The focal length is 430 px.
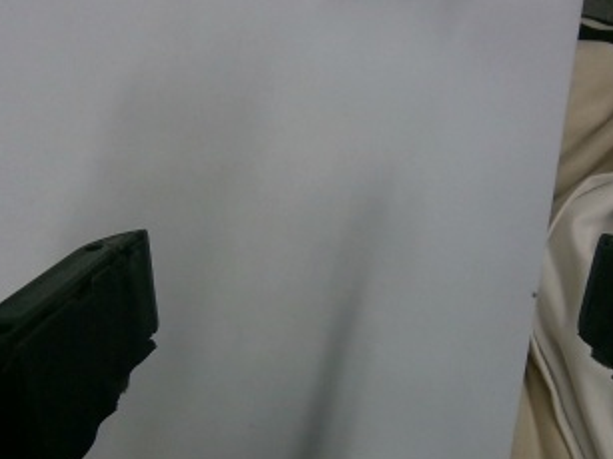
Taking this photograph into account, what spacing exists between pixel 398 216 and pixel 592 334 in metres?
0.116

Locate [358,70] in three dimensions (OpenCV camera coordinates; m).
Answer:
(0.025, -0.077, 0.208)

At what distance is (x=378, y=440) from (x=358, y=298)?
0.059 metres

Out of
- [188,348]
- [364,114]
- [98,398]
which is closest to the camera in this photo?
[98,398]

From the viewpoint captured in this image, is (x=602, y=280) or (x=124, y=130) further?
(x=124, y=130)

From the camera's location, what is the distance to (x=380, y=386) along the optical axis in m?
0.183

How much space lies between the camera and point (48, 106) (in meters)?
0.201

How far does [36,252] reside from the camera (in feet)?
0.622

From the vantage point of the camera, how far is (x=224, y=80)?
206mm

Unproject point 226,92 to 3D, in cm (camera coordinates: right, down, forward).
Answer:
(-3.7, -6.4, 20.5)

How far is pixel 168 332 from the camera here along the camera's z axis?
185 millimetres

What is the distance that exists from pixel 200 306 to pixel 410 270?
0.304 feet

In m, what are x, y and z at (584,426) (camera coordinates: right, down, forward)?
(0.148, 0.105, 0.222)

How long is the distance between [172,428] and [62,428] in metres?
0.125

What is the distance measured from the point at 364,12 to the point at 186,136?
0.350ft

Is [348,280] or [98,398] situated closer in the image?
[98,398]

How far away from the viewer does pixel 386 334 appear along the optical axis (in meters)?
0.187

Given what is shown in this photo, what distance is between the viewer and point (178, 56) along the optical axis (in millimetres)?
207

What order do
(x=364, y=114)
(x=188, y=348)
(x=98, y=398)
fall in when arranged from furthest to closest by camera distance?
(x=364, y=114), (x=188, y=348), (x=98, y=398)

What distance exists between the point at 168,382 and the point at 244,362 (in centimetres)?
3.2

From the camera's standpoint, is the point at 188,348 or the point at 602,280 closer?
the point at 602,280

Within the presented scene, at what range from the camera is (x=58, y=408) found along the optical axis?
64 millimetres

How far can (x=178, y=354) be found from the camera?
0.183 meters
